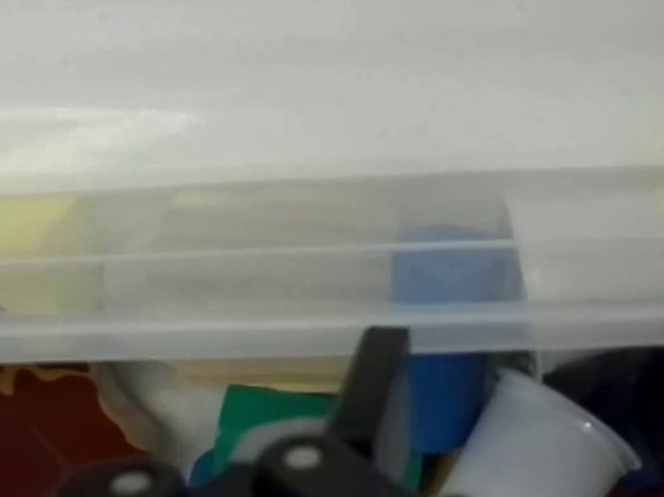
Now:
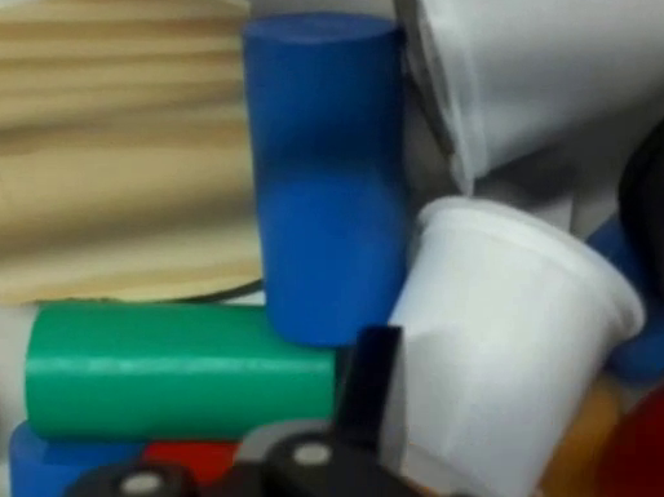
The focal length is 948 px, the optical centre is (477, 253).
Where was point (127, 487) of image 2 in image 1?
on the gripper
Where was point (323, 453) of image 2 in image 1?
on the gripper
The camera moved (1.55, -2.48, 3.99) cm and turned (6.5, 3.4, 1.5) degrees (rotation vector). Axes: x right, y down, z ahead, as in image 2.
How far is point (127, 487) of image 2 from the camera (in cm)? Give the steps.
Match in image 1: it moves with the camera, so can't triangulate
Estimated depth ≈ 10.5 cm
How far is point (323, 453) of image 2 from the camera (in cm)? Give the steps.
Match in image 1: it moves with the camera, so can't triangulate
Estimated depth ≈ 11.5 cm
